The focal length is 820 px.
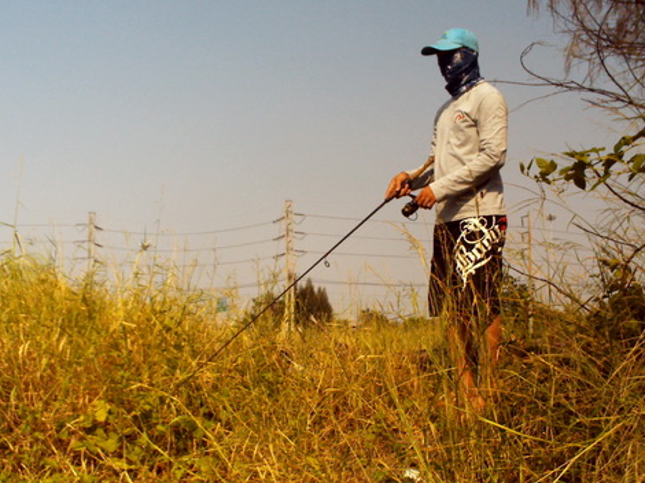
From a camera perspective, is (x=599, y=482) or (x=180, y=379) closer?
(x=599, y=482)

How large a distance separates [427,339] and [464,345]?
429mm

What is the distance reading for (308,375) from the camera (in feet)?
14.1

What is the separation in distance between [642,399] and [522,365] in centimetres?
60

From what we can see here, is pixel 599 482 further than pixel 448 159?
No

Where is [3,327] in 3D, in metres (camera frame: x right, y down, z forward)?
(-1.68, 0.45, 4.30)

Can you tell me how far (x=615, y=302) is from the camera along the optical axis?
333 cm

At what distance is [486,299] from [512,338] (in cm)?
21

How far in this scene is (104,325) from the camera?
454 cm

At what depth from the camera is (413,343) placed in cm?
424

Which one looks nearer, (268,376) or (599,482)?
(599,482)

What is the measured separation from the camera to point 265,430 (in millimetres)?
3861

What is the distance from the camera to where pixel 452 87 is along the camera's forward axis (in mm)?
4295

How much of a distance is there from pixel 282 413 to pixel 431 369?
2.54 ft

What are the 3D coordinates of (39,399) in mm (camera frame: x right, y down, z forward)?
(-1363, 762, 3916)

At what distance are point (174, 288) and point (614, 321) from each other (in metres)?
2.66

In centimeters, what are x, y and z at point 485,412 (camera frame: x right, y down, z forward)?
(63, 66, 316)

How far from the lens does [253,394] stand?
4.16m

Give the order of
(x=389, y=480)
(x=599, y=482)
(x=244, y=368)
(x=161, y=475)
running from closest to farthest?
(x=599, y=482)
(x=389, y=480)
(x=161, y=475)
(x=244, y=368)

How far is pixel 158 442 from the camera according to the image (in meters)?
3.95

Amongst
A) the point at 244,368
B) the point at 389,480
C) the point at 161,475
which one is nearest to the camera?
the point at 389,480

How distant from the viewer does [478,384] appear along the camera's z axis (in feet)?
10.8

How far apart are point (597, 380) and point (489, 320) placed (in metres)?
0.55
